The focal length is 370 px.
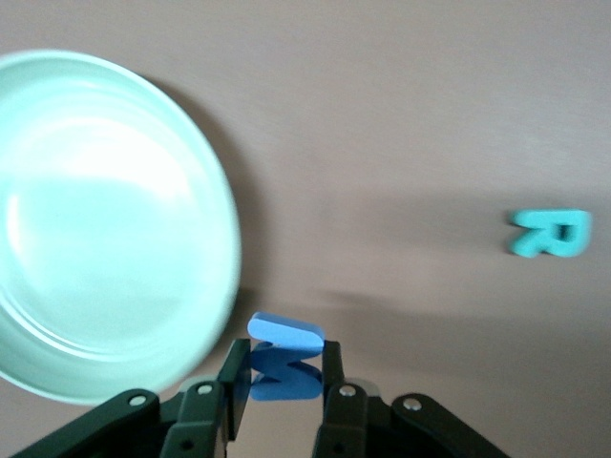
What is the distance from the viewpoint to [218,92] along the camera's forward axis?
209 mm

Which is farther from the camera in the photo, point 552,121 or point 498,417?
point 498,417

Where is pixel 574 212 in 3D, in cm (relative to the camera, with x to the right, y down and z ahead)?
(14.0, -1.1, 19.3)

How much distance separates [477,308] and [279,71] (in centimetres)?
17.6

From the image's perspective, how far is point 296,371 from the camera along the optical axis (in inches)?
5.90

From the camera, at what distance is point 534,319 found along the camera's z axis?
0.212 m

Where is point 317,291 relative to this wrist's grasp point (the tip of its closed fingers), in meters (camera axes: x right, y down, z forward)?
(0.016, -0.027, 0.058)

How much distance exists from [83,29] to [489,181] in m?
0.246

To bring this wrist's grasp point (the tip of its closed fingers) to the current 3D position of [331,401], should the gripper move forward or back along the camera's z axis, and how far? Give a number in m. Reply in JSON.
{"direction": "back", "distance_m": 0.052}

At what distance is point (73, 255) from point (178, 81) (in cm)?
12.6

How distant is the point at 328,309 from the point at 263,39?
15.8cm

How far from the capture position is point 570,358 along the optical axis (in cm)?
21.3

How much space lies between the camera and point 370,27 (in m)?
0.195

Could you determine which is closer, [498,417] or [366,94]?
[366,94]

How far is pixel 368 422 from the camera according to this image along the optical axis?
0.107 metres

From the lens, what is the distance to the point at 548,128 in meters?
0.194

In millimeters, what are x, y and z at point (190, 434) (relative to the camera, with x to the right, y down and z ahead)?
(-28, 49, 88)

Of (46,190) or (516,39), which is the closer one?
(516,39)

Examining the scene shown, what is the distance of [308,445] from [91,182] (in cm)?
21.4

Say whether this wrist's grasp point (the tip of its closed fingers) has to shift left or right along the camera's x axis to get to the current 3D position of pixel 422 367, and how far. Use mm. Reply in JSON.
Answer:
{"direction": "right", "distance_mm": 79}

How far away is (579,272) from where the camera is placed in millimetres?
205

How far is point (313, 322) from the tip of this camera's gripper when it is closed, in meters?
0.063

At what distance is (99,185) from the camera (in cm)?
22.0

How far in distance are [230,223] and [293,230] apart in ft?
0.132

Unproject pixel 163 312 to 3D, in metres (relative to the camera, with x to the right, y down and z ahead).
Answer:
(-0.089, 0.049, 0.227)
